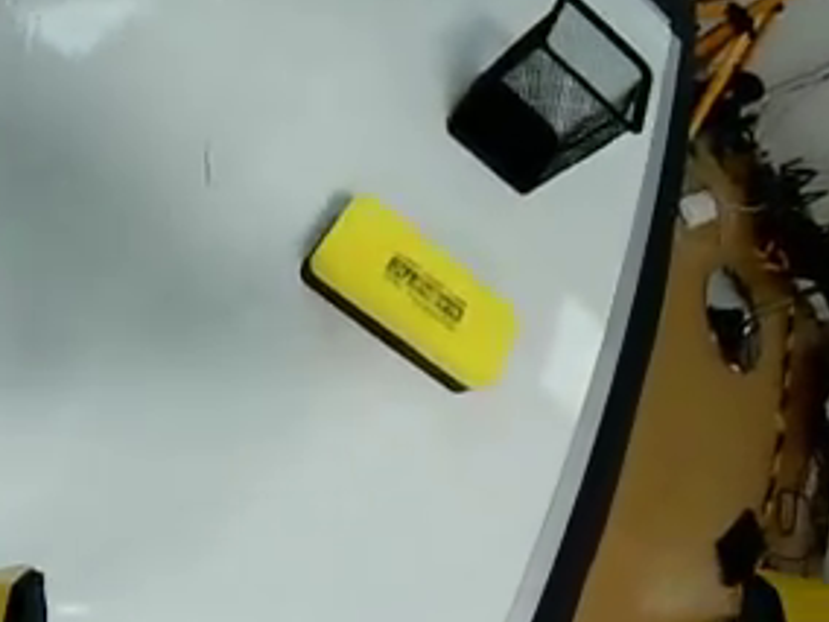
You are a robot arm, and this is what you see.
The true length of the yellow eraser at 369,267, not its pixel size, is 11 centimeters.
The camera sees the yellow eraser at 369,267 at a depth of 29 centimeters.
